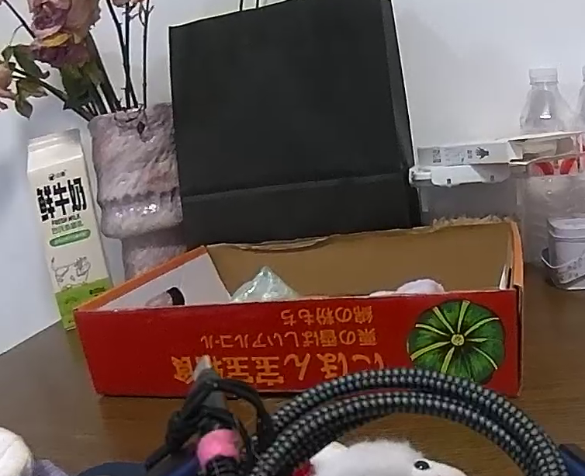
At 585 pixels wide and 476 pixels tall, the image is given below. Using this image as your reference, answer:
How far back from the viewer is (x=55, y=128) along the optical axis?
82.5 cm

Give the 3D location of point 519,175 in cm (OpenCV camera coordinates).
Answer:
(21.8, -6.5, 53.1)

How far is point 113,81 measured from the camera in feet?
2.50

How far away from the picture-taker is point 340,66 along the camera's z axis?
56.3 centimetres

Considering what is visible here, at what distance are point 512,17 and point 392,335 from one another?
1.501 ft

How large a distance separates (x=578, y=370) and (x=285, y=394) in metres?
0.20

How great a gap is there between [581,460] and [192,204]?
575mm

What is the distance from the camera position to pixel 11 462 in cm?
27.8

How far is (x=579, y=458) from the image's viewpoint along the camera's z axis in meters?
0.11

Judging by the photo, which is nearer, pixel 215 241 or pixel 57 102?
pixel 215 241

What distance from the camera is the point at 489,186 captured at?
54.6cm

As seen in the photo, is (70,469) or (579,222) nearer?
(70,469)

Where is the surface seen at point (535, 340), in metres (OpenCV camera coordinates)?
(0.184, 0.076, 0.405)

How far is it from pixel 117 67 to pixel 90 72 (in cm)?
14.3

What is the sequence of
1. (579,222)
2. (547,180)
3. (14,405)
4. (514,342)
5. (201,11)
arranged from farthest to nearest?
(201,11)
(547,180)
(579,222)
(14,405)
(514,342)

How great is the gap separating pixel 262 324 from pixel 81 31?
0.41 meters

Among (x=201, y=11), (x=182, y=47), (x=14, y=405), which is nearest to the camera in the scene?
(x=14, y=405)

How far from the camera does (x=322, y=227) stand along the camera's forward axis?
60.0 cm

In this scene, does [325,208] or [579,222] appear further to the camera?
[325,208]

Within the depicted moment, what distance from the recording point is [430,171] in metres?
0.56

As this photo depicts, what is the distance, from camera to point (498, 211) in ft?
1.82

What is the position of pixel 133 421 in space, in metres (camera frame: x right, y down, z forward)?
(-0.116, 0.125, 0.383)

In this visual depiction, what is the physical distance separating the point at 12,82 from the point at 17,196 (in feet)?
0.97
